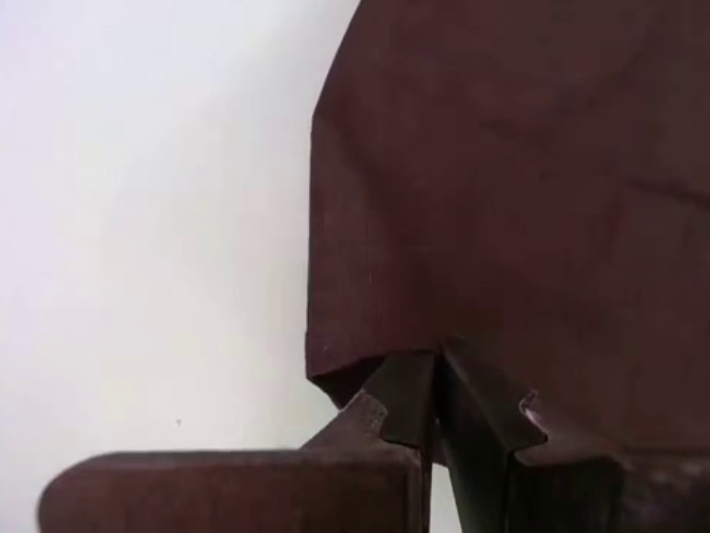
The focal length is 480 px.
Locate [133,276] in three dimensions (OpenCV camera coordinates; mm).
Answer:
(-92, 4, 206)

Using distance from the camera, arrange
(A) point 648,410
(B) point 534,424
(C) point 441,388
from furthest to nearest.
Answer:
(A) point 648,410
(C) point 441,388
(B) point 534,424

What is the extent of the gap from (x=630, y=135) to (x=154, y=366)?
20.7 centimetres

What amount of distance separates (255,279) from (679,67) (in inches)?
7.07

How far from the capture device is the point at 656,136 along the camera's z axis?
0.542ft

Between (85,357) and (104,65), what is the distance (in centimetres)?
12.3

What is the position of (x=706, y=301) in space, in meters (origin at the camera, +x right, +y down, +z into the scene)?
(0.129, 0.013, 0.165)

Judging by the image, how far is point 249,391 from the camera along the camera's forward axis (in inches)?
7.87

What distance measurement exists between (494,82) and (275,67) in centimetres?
9.2

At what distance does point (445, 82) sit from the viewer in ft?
0.543

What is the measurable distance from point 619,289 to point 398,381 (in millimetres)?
124

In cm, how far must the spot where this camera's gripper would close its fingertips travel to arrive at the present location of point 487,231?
7.0

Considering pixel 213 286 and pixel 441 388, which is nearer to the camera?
pixel 441 388

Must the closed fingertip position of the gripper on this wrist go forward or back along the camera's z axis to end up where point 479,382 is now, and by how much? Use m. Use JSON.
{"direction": "back", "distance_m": 0.032}

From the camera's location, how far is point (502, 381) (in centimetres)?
7.7

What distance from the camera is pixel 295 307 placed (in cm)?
19.8

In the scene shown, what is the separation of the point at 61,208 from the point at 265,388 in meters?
0.116

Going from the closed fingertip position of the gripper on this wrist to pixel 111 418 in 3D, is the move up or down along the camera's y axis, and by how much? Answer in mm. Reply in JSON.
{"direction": "down", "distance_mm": 44}

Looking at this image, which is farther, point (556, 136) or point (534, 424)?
point (556, 136)

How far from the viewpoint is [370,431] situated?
0.204ft

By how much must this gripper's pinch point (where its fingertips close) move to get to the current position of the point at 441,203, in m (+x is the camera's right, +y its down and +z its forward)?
(0.012, -0.041, 0.055)

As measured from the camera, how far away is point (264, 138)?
0.202 meters

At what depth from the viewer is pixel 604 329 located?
16.4 centimetres

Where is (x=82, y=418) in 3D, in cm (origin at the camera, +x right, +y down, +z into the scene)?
(-11.4, 6.4, 20.7)

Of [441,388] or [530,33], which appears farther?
[530,33]

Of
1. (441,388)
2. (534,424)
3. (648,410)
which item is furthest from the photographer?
(648,410)

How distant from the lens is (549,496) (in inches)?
1.82
